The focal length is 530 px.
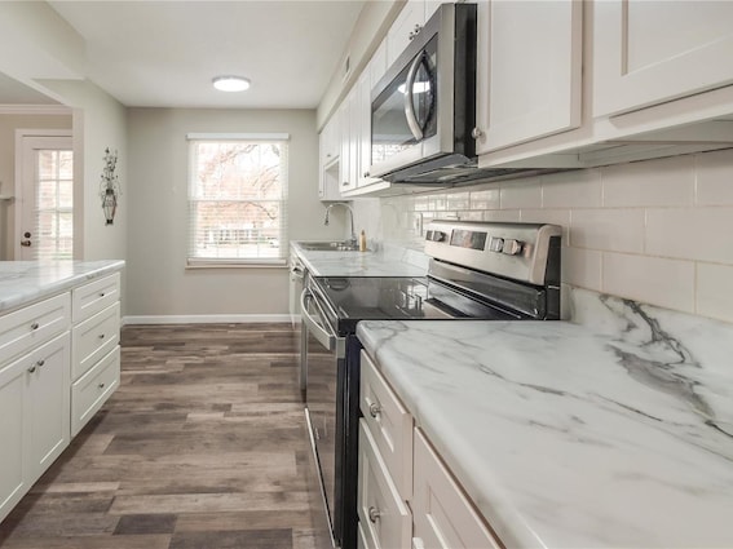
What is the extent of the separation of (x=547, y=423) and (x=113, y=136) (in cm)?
537

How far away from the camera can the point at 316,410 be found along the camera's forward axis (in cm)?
206

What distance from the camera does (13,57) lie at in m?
3.07

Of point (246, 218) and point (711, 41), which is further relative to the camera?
point (246, 218)

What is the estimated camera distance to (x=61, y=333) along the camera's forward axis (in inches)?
88.5

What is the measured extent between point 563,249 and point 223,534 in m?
1.52

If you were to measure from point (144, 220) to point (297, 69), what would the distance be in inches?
99.3

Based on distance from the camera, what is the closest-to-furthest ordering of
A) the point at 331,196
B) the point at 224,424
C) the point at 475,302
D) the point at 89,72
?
the point at 475,302
the point at 224,424
the point at 89,72
the point at 331,196

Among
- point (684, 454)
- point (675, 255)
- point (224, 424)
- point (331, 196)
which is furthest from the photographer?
point (331, 196)

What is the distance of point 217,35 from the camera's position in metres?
3.49

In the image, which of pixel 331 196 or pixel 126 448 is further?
pixel 331 196

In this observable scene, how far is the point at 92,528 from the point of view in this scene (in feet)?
6.22

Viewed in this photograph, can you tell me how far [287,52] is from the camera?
12.6 ft

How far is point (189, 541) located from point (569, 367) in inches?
59.9

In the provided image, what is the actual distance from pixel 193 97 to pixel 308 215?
1661 millimetres

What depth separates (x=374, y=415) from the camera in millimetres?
1190

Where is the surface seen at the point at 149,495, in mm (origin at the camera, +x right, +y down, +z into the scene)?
(-891, 907, 2137)

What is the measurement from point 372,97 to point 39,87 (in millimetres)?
2772

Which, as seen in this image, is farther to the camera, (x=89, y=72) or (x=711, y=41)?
(x=89, y=72)

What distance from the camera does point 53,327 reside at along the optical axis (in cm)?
216

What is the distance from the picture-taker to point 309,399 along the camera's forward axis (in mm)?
2356

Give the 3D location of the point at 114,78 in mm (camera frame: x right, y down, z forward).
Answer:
(-2161, -1682, 4454)

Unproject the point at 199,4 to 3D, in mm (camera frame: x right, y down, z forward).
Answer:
(-961, -1554, 3007)
